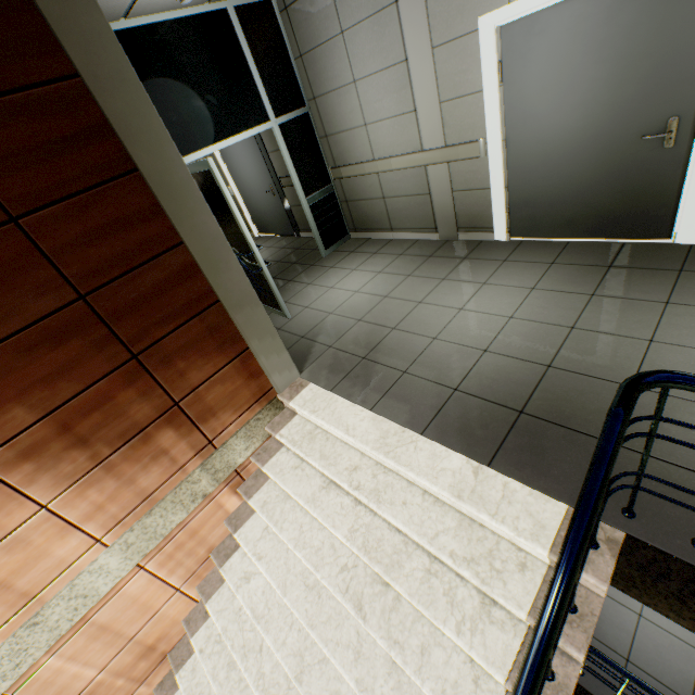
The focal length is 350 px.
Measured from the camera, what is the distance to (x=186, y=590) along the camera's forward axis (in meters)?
3.21

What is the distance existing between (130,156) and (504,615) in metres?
3.46

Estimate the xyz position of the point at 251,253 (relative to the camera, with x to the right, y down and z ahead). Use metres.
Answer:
(-1.11, -1.09, 4.02)

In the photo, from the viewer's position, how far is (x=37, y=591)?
2.38m

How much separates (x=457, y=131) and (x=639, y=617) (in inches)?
231

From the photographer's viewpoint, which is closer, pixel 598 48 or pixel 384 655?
pixel 384 655

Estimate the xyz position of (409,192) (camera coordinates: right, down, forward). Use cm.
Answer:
(87, -217, 487)

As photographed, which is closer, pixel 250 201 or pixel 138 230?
pixel 138 230

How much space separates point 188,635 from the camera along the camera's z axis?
314 centimetres

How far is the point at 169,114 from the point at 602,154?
14.8ft

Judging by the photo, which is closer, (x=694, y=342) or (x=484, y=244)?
(x=694, y=342)

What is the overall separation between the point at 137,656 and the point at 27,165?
12.6 feet

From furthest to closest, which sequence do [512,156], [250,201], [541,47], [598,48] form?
[250,201], [512,156], [541,47], [598,48]

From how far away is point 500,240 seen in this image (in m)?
4.41

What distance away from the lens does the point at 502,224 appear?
14.0 feet

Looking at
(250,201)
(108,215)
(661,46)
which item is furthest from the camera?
(250,201)

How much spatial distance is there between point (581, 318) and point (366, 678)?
3.02m

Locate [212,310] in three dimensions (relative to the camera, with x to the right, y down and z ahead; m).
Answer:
(-1.08, -0.30, 2.78)

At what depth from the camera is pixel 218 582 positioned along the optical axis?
324cm

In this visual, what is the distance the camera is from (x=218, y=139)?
4.36m

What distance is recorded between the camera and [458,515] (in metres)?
2.18

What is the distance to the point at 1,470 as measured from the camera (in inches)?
82.8

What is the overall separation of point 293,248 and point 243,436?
4.57 metres
